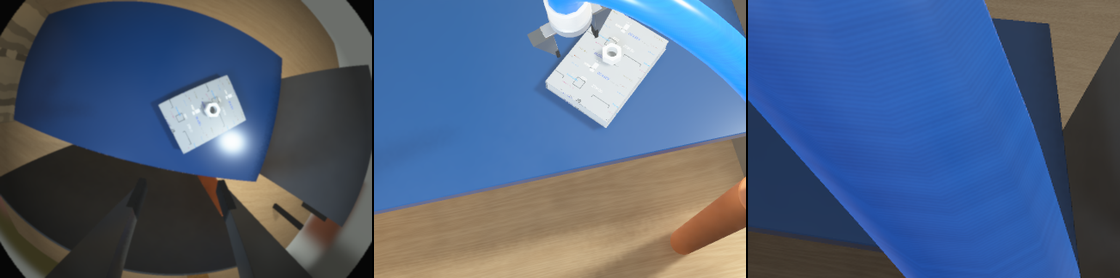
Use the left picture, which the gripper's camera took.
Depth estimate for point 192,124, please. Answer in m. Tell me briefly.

Looks like 0.383 m.

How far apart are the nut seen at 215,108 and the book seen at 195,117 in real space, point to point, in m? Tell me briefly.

0.067 m

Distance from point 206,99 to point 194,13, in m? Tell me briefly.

The distance is about 0.368 m.

